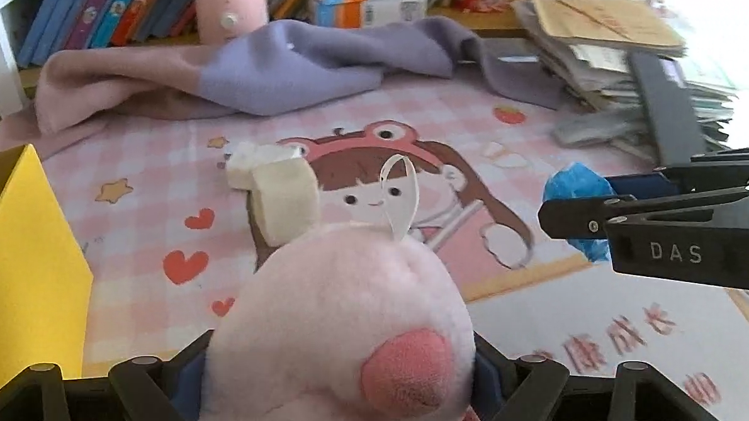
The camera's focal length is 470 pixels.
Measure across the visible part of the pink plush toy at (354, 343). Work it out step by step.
Real size ≈ 6.4 cm
Edges: (207, 352), (473, 337)
Size in the image = √((473 − 207)² + (352 − 337)²) = 266 px
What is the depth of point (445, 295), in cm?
10.4
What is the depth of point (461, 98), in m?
0.494
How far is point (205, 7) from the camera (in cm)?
47.3
